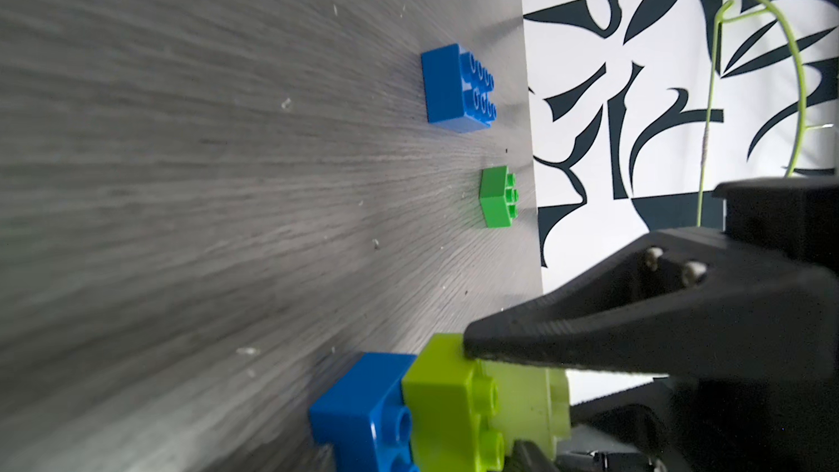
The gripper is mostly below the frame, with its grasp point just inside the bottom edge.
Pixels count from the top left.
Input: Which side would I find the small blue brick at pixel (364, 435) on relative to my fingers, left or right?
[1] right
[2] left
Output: [2]
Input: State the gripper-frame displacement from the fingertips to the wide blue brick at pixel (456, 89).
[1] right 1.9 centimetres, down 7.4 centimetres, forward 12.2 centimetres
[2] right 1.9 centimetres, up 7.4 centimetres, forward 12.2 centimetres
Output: [2]
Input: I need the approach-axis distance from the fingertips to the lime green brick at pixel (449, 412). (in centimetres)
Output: 0.5 centimetres
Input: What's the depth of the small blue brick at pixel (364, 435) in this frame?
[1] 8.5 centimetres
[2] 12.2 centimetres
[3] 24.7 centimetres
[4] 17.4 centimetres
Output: [1]
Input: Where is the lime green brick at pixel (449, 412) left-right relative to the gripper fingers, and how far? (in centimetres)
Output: right 0.9 centimetres
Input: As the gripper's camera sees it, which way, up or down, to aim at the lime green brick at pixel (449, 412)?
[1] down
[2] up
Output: [2]
